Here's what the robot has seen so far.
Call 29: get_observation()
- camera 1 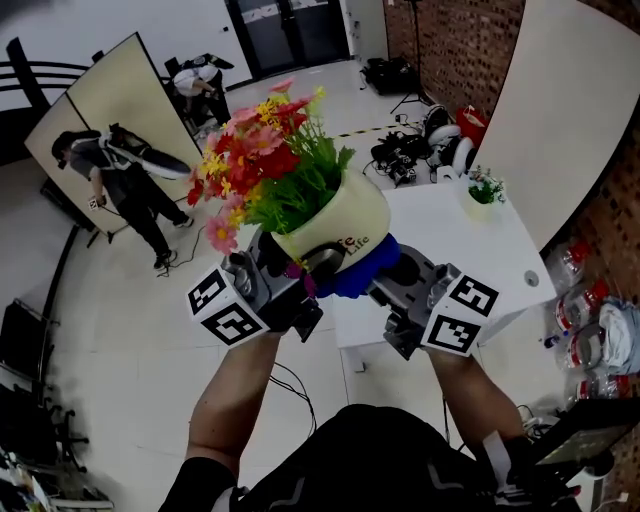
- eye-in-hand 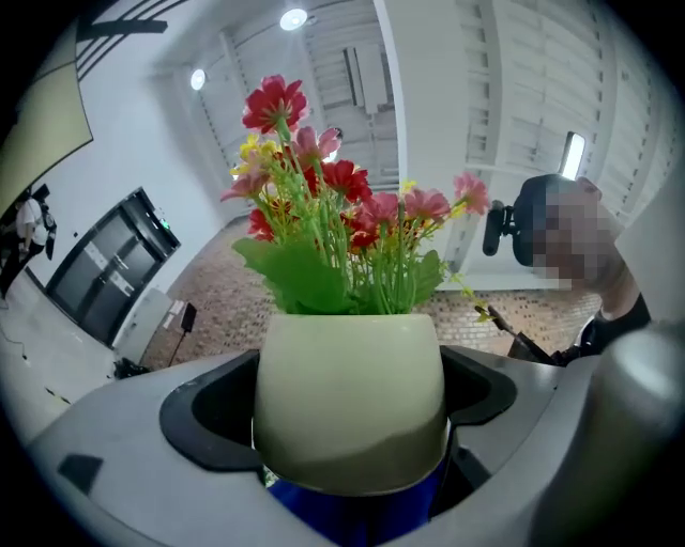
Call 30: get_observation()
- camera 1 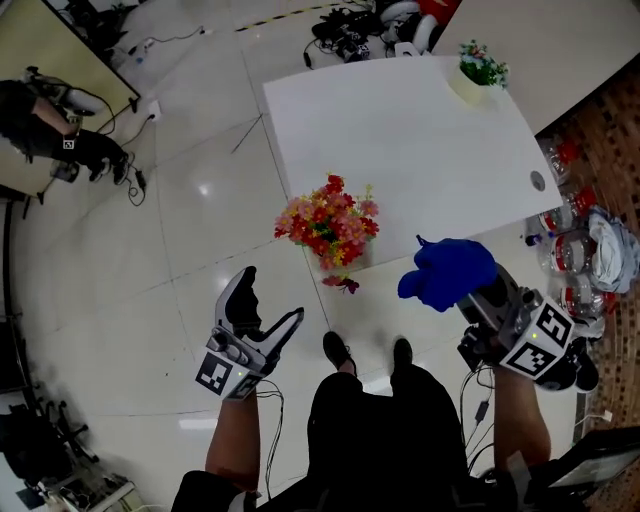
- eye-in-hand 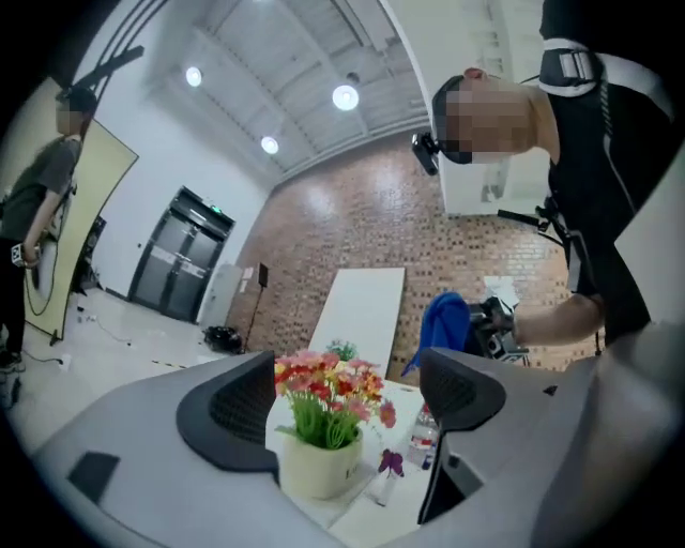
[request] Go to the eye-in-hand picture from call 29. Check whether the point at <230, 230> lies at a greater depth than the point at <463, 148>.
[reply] Yes
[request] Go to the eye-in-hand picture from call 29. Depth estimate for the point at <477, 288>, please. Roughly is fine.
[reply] 5 feet
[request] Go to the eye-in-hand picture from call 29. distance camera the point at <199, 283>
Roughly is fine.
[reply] 9 feet
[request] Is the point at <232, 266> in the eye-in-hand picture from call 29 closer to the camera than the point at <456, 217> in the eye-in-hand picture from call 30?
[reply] No
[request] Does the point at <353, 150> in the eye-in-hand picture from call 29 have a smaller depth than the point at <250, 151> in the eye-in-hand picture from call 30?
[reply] Yes
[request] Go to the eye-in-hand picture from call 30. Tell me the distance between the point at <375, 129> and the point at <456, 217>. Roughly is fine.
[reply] 12 feet
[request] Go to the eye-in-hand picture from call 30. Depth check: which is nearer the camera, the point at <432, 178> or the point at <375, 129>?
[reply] The point at <432, 178>
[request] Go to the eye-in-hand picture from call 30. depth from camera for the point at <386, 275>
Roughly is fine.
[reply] 6 feet
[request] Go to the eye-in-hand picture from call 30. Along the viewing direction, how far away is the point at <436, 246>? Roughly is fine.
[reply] 6 feet
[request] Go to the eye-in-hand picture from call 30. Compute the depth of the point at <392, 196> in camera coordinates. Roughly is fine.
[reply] 8 feet
